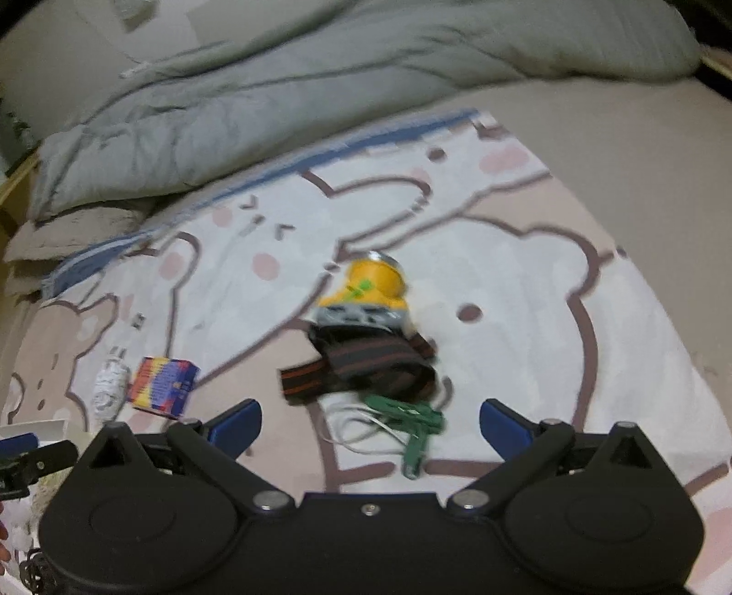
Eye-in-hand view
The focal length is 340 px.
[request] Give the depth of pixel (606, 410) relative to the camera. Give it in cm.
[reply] About 19cm from the camera.
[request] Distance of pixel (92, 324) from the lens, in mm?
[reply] Looks like 428mm.
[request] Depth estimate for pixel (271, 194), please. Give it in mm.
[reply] Maybe 424mm.
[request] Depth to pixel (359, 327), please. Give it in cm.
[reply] That's 25cm.
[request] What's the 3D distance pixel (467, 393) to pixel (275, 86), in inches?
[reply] I get 25in.
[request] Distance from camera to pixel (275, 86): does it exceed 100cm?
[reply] No.
